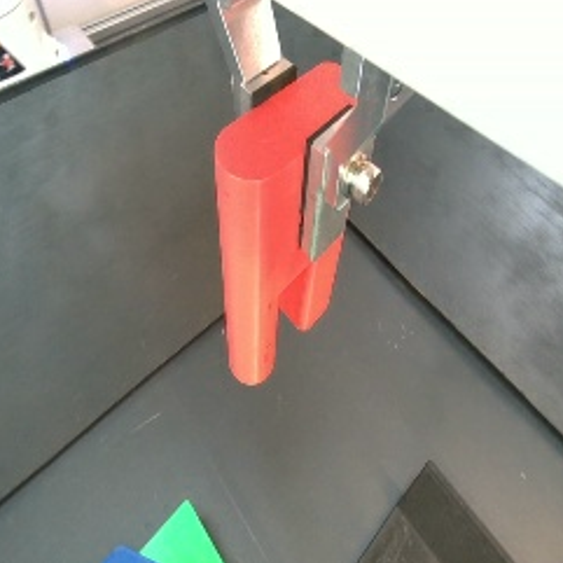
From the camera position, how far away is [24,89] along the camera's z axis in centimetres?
28.3

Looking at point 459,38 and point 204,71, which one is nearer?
point 459,38

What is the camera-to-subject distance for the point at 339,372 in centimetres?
36.2

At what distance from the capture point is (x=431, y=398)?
353 mm

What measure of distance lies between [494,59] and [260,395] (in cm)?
31.1

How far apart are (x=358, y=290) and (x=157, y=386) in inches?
8.83

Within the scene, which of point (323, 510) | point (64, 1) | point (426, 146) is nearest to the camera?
point (323, 510)

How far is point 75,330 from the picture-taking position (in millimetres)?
309

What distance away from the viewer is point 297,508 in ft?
1.00

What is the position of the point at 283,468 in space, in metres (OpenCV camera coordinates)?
(0.002, 0.122, 0.318)

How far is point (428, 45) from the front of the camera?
6.8 cm

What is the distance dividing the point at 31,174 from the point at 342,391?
1.000 ft

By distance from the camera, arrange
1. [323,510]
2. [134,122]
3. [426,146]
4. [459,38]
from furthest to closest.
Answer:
1. [426,146]
2. [134,122]
3. [323,510]
4. [459,38]

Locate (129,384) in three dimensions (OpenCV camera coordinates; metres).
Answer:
(-0.142, 0.072, 0.335)

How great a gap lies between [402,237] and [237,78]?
31.7 cm

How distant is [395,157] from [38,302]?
374 millimetres

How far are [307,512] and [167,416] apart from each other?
140mm

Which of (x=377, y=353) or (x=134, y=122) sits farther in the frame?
(x=377, y=353)

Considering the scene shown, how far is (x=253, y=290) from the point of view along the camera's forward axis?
0.470 ft

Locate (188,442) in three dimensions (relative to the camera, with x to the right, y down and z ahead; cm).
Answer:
(-8.4, 10.9, 32.4)

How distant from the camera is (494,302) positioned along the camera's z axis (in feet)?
1.19

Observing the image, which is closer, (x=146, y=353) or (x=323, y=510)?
(x=323, y=510)

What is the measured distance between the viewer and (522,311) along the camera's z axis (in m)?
0.35
